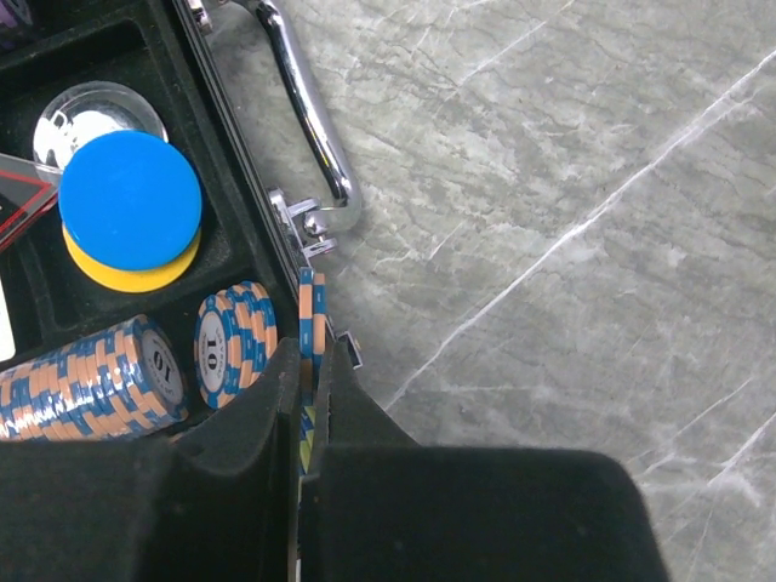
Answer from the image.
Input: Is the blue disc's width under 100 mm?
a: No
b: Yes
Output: b: Yes
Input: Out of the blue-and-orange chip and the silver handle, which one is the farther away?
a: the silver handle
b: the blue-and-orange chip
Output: a: the silver handle
